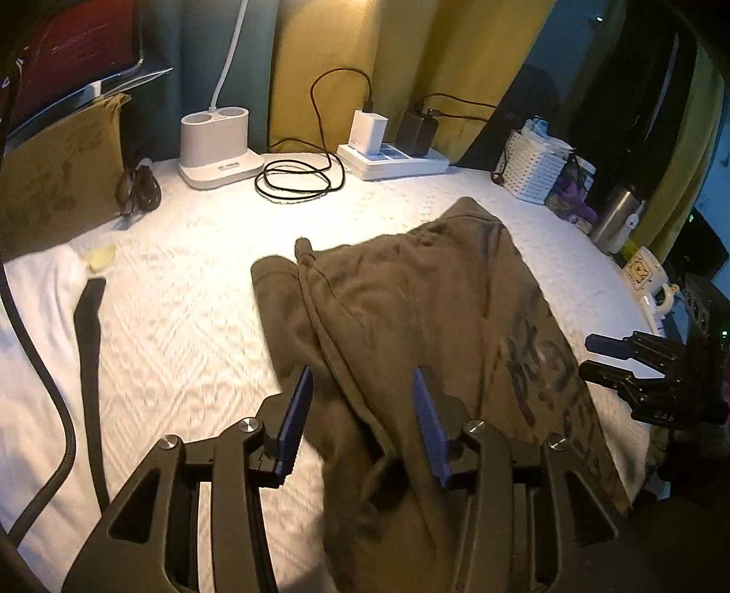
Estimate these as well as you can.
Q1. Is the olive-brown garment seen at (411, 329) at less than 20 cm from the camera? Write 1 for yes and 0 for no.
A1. 1

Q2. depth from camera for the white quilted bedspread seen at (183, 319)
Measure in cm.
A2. 16.7 cm

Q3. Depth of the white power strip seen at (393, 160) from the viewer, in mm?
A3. 353 mm

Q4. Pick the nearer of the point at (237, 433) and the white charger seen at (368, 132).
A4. The point at (237, 433)

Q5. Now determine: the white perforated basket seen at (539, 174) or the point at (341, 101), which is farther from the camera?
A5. The white perforated basket seen at (539, 174)

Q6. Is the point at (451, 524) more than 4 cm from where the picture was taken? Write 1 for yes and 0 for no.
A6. 1

